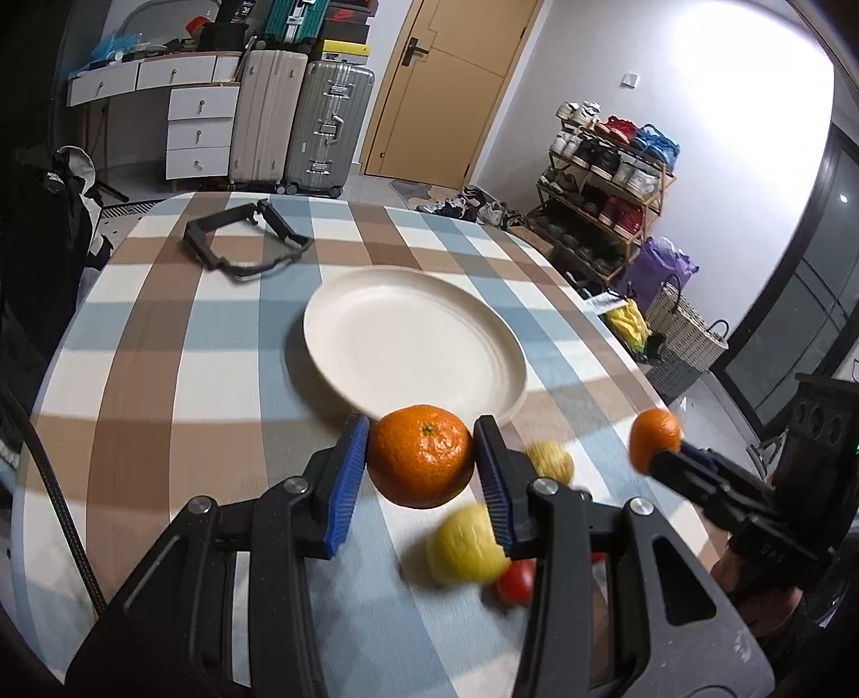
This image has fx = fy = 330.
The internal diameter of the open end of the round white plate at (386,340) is 18.0 cm.
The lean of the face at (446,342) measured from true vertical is 87 deg.
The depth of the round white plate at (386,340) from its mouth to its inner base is 2.2 cm.
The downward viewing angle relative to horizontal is 40 deg.
